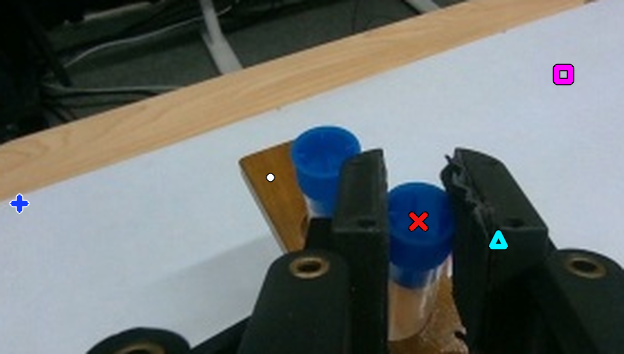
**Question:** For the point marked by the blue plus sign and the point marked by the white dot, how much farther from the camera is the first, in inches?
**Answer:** It's 5.5 in farther away.

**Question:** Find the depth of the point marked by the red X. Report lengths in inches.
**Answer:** It's 3.5 in away.

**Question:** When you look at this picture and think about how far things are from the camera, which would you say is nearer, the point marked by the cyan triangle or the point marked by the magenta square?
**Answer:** That would be the point marked by the cyan triangle.

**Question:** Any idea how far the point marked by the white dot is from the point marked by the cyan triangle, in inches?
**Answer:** 4.1 in

